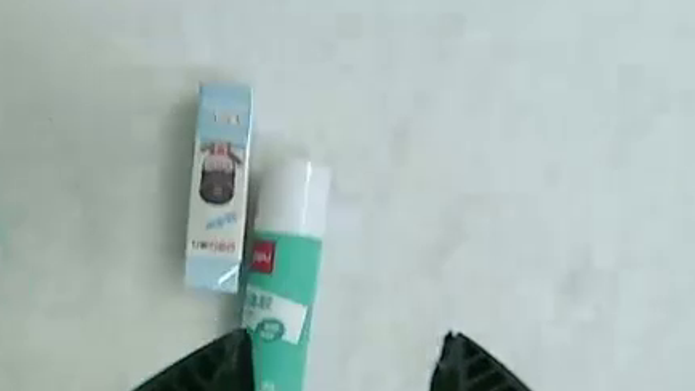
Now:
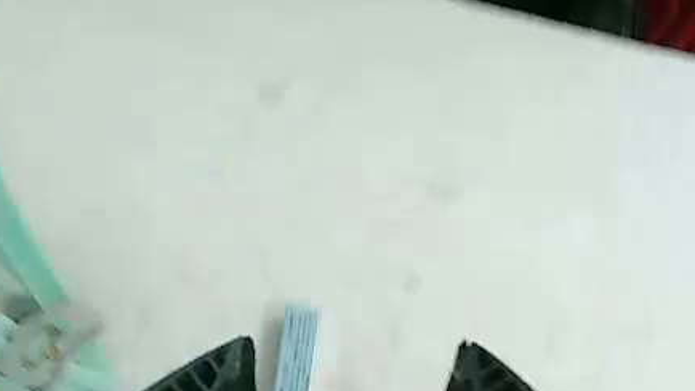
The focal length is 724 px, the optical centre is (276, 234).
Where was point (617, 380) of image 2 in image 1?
out of view
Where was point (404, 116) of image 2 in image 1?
out of view
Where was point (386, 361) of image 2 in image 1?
[407, 163]
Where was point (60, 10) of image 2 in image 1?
out of view
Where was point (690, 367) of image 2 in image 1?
out of view
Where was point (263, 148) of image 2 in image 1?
out of view
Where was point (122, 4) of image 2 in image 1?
out of view
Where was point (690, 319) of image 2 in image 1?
out of view
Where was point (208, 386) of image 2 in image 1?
on the gripper
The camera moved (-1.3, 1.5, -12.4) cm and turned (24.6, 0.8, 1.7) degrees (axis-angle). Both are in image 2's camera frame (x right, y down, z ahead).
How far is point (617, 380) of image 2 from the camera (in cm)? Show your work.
Match in image 1: out of view, so can't triangulate
Depth ≈ 34.9 cm
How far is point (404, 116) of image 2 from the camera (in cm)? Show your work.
Match in image 1: out of view, so can't triangulate
Depth ≈ 41.7 cm
